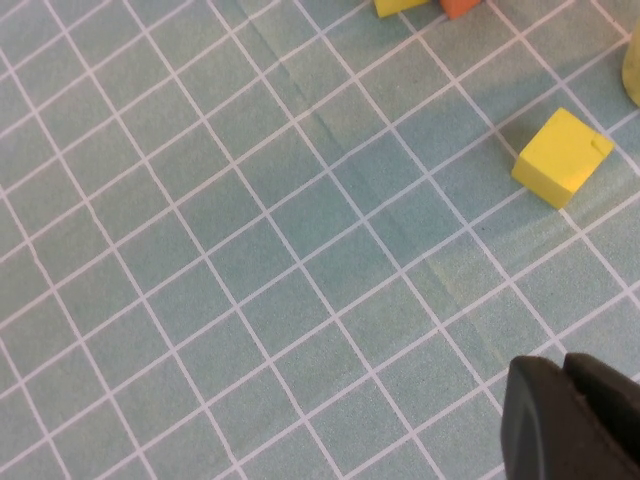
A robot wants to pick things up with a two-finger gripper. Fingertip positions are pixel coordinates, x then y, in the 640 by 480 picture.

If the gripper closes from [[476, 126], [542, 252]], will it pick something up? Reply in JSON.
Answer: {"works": false, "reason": "slips"}

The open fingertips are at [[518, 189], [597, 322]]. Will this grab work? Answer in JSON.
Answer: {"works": false, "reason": "finger_hits_object"}

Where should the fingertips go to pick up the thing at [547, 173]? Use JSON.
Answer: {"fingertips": [[514, 137], [599, 197]]}

